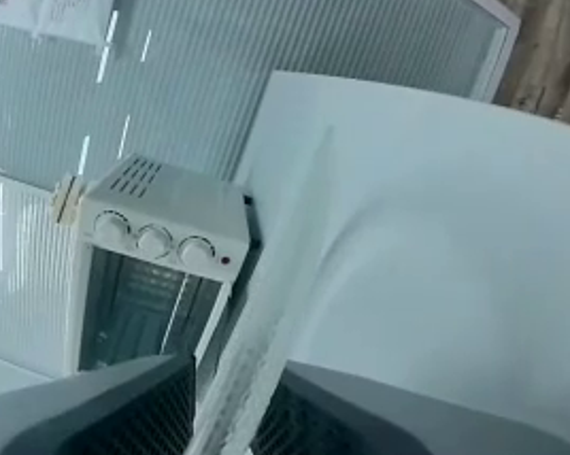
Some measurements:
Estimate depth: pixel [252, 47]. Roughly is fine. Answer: Around 82 cm.
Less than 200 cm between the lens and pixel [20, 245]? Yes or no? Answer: Yes.
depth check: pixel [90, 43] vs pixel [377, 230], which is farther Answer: Pixel [90, 43].
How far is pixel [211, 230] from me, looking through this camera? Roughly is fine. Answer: Around 43 cm.
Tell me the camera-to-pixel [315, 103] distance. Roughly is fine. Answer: Around 41 cm.
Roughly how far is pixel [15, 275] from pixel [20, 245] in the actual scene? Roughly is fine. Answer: Around 16 cm.
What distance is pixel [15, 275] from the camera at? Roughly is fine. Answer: Around 101 cm.
